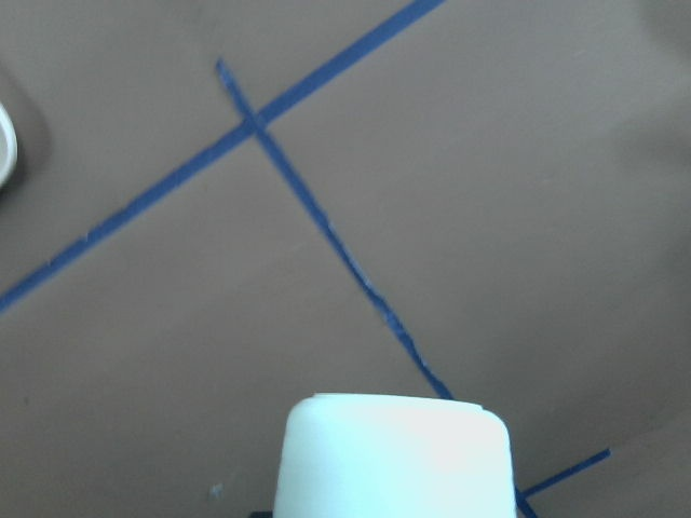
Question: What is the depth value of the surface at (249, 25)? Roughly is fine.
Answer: It's 0.28 metres away.

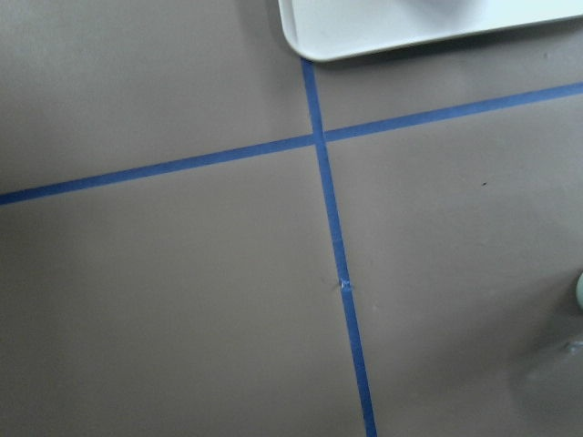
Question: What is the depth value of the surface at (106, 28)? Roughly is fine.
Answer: It's 0.38 metres away.

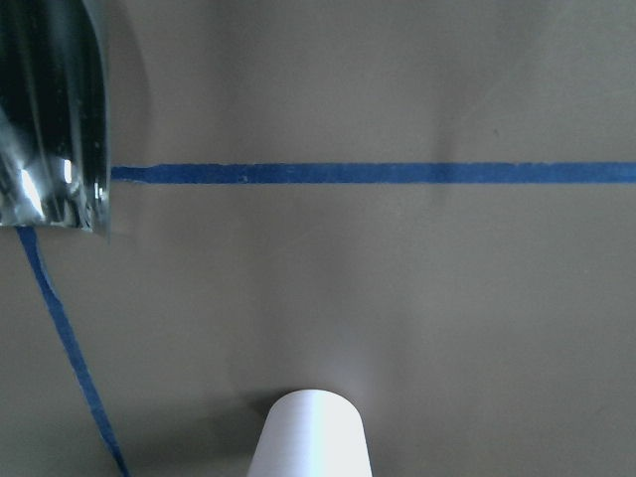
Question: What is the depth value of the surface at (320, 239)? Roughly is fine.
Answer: It's 0.22 metres away.

